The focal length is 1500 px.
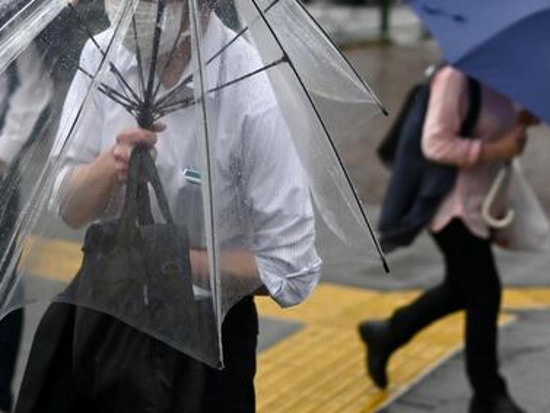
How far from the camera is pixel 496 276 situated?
17.9 feet

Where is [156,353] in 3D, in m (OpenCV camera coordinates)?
(-0.23, 0.28, 2.90)

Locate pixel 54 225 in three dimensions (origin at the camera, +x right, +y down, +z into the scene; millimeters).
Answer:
(-427, 37, 2897)

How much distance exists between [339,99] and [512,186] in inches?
104

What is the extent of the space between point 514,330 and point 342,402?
146 cm

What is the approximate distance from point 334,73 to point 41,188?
0.64 m

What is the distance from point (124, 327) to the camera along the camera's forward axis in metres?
2.90

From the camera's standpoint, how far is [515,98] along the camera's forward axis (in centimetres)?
465

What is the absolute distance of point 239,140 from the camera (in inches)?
115

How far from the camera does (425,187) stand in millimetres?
5330

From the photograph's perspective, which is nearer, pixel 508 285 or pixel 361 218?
pixel 361 218

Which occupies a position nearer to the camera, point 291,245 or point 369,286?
point 291,245

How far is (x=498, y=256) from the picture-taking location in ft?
28.5

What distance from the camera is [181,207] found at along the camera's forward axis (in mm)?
2830

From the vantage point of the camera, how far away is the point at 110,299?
2813 mm

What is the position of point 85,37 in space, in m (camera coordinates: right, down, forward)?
(-0.35, -0.32, 2.78)

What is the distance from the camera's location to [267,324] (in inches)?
269

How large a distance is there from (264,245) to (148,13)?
1.80ft

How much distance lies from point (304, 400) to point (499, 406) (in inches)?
29.6

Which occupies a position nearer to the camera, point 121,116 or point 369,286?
point 121,116

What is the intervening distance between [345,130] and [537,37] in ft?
5.97
